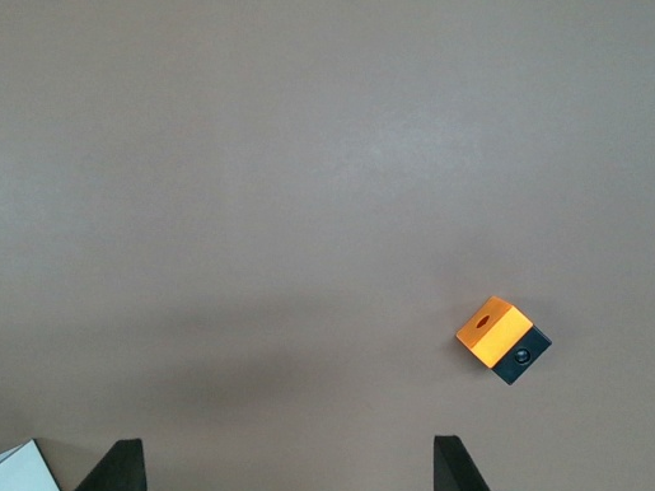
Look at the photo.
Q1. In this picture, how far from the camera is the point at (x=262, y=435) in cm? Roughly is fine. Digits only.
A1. 65

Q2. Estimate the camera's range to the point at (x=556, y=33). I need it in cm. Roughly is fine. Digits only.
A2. 61

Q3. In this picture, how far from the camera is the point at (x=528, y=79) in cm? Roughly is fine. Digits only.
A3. 62

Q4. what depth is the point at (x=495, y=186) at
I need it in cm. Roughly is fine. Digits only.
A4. 62

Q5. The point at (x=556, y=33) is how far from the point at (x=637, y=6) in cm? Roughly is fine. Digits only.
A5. 10

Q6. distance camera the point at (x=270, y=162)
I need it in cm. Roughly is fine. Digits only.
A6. 63

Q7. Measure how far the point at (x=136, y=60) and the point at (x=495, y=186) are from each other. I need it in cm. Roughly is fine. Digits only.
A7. 48

